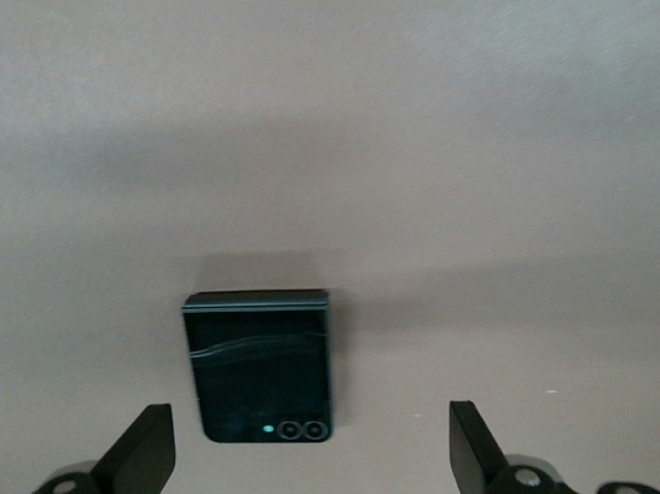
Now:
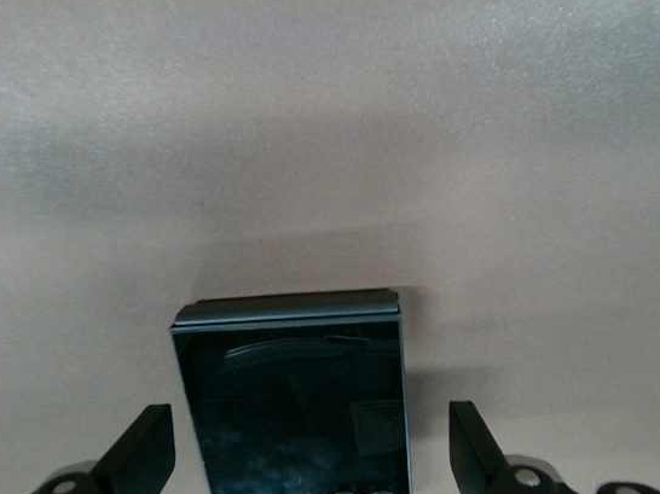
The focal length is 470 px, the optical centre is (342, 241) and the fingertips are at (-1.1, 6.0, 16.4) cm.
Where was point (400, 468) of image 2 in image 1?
[327, 405]
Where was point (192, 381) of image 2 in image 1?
[194, 344]
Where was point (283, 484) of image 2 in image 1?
[250, 415]
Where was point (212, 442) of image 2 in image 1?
[205, 385]
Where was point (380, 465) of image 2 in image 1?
[313, 403]
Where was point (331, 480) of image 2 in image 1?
[282, 412]
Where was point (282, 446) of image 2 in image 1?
[250, 389]
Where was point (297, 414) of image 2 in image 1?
[261, 368]
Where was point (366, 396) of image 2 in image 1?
[306, 356]
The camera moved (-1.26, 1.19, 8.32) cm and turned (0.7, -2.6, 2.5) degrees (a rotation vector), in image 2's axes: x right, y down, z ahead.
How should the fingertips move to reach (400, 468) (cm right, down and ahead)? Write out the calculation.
Same point in image 1: (327, 405)
Lens distortion: small
Without the rotation = (327, 405) rotated by (-0.7, 2.6, -2.5) degrees = (356, 411)
Parallax in y = 411 - 468 = -57 px
Pixels from centre = 411 - 241 = 170 px
Depth = (focal length * move down - pixels from centre * move ahead) / parallax = (470 * 1.19 - 170 * 8.32) / (-57) = (559.3 - 1414.4) / (-57) = -855.1 / (-57) = 15.0 cm
Right of the camera = (x - centre x) * depth / focal length = (400 - 342) * 15.0 / 470 = 1.9 cm
Down from the camera = (y - centre y) * depth / focal length = (468 - 241) * 15.0 / 470 = 7.2 cm
Offset = (right, down, depth) - fingertips = (1.9, 7.2, 15.0) - (-1.1, 6.0, 16.4) = (3.0, 1.2, -1.4) cm
Between the fingers? maybe
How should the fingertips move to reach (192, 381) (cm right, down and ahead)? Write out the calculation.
Same point in image 1: (194, 344)
Lens distortion: small
Without the rotation = (194, 344) rotated by (-0.7, 2.6, -2.5) degrees = (221, 355)
Parallax in x = 221 - 192 = 29 px
Pixels from centre = 221 - 342 = -121 px
Depth = (focal length * move right - pixels from centre * move ahead) / parallax = (470 * (-1.26) - (-121) * 8.32) / 29 = (-592.2 - (-1006.72)) / 29 = 414.52 / 29 = 14.3 cm
Right of the camera = (x - centre x) * depth / focal length = (192 - 342) * 14.3 / 470 = -4.6 cm
Down from the camera = (y - centre y) * depth / focal length = (381 - 241) * 14.3 / 470 = 4.3 cm
Offset = (right, down, depth) - fingertips = (-4.6, 4.3, 14.3) - (-1.1, 6.0, 16.4) = (-3.5, -1.7, -2.1) cm
Between the fingers? no
